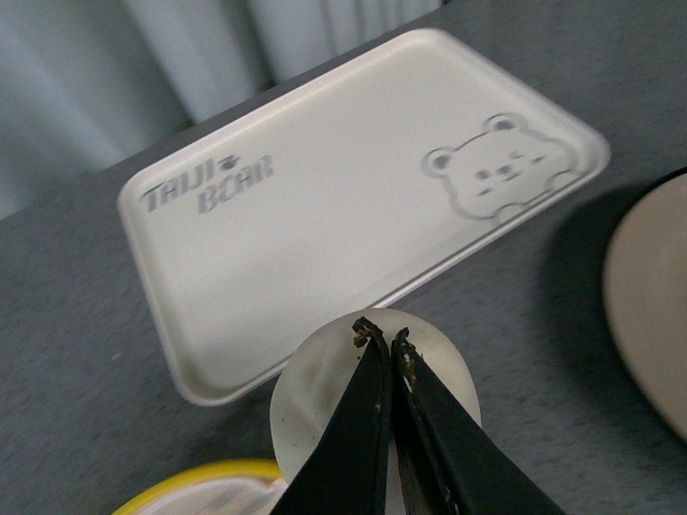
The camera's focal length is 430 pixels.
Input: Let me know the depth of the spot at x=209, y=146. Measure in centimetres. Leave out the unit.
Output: 45.3
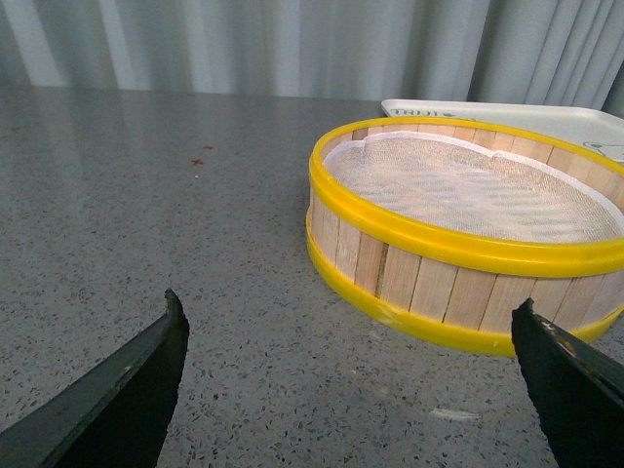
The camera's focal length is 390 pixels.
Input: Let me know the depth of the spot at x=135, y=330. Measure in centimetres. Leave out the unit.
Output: 21.0
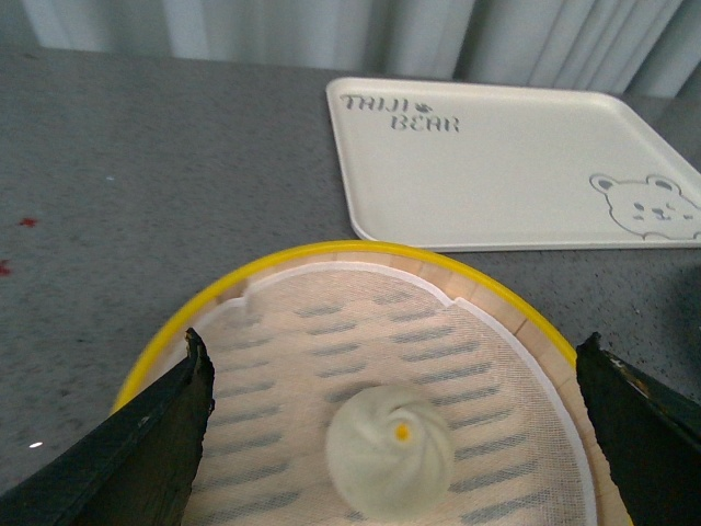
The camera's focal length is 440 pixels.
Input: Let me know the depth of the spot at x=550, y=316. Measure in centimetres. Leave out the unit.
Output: 31.5
